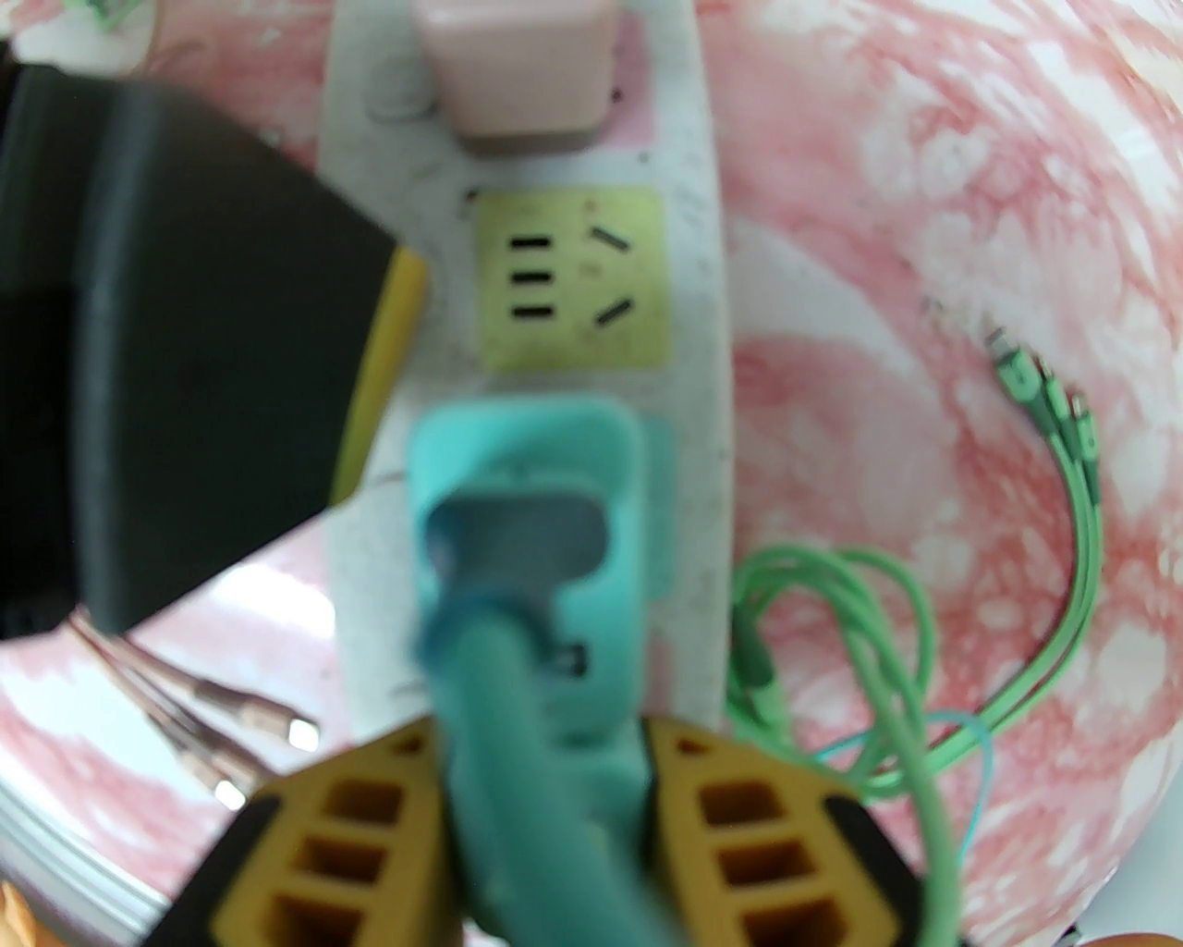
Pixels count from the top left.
**check: width of the empty yellow socket seen at column 573, row 277 < 70mm? Answer yes or no.**
Yes

**Roughly how far is the empty yellow socket seen at column 573, row 277 from the teal plug seen at column 526, row 517 in the actual scene? Reply in plain English.**
Around 57mm.

**What is the distance between the camera and the empty yellow socket seen at column 573, row 277? Reply in plain English.**
Roughly 106mm from the viewpoint.

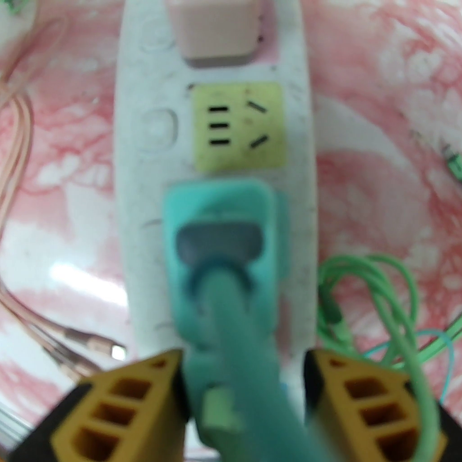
**check: width of the yellow socket seen at column 239, row 126 < 70mm? Answer yes or no.**
Yes

**Roughly how far is the power strip seen at column 133, row 203 from the yellow socket seen at column 239, row 126 in the actual scene? Reply in plain English.**
Around 49mm.

**What is the distance between the camera and the power strip seen at column 133, row 203? Reply in plain English.**
Roughly 108mm from the viewpoint.

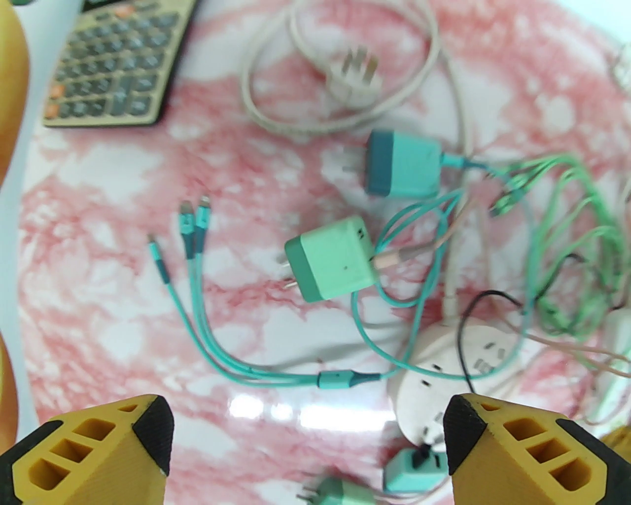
**check: width of the mint adapter seen at column 333, row 259 < 30mm? Answer yes or no.**
No

**Roughly how far is the mint adapter seen at column 333, row 259 from the darker teal adapter seen at column 403, row 162 in the actual scene? Reply in plain English.**
Around 72mm.

**What is the distance between the camera and the calculator seen at column 114, row 64? Reply in plain English.**
Roughly 199mm from the viewpoint.

